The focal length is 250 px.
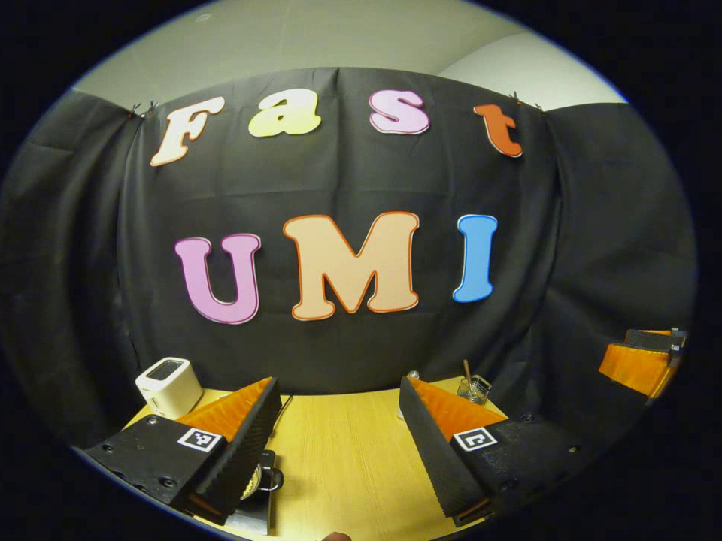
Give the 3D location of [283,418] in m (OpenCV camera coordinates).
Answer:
(-0.215, 0.495, 0.552)

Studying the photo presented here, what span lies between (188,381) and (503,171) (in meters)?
1.22

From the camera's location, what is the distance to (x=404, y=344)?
665 millimetres

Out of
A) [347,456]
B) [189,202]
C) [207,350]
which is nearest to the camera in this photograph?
[347,456]

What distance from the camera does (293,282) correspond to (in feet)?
1.95

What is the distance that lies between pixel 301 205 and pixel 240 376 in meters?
0.62

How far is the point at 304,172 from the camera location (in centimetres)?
55.9

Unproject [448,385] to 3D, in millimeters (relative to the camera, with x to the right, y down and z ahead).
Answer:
(310, 442, 703)

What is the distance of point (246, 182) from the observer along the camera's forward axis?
549 mm

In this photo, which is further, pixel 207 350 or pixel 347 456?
pixel 207 350

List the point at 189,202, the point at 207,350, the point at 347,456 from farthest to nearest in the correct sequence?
the point at 207,350 → the point at 189,202 → the point at 347,456

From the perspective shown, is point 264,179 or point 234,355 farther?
point 234,355

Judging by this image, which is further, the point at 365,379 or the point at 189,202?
the point at 365,379

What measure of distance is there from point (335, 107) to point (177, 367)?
39.72 inches

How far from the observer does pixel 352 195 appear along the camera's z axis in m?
0.57

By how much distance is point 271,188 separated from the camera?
1.827ft

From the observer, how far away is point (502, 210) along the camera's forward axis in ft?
2.00

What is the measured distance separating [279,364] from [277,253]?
0.38 metres

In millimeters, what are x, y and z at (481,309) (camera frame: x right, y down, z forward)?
(374, 134, 666)

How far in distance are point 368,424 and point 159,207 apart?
96.6 centimetres

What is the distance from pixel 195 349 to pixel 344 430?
544mm

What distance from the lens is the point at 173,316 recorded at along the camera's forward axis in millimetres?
578

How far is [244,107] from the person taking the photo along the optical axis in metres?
0.51
